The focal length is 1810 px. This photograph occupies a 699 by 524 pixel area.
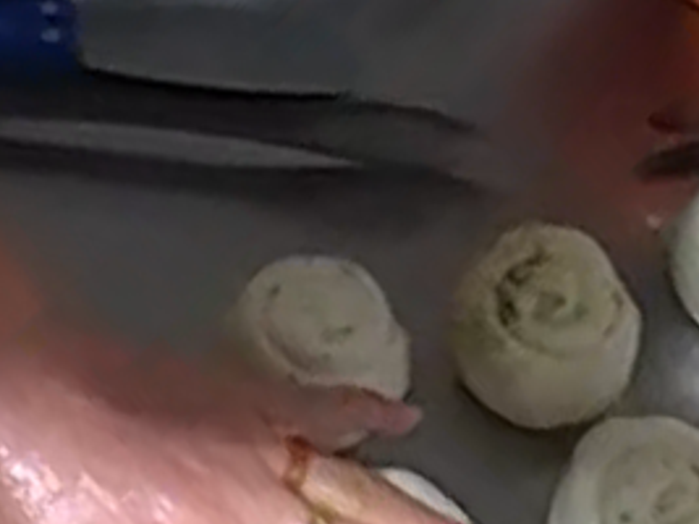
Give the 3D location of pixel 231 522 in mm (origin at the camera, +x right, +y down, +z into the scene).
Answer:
(-32, 71, 496)

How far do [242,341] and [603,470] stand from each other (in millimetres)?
119

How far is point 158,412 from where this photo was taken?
503 millimetres

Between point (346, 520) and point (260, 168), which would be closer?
point (346, 520)

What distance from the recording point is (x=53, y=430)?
0.490 m

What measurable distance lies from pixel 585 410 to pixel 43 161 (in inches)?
8.88

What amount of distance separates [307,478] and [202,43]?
234 millimetres

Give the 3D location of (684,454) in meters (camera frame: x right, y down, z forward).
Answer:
(0.100, 0.058, 0.540)

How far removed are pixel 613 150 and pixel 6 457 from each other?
0.419 metres

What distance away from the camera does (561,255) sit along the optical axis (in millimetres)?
580

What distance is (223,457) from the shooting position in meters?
0.503

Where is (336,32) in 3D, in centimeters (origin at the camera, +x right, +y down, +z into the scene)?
(-0.5, -9.0, 71.0)

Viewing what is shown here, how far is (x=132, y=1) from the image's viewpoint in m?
0.690

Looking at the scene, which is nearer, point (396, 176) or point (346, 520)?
point (346, 520)

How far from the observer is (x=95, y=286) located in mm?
652

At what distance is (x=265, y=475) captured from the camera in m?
0.506

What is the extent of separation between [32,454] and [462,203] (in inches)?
8.42

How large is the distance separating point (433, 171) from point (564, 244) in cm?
7.9

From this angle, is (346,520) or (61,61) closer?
(346,520)

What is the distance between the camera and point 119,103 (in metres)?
0.673

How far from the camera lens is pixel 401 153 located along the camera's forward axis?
64.3 cm
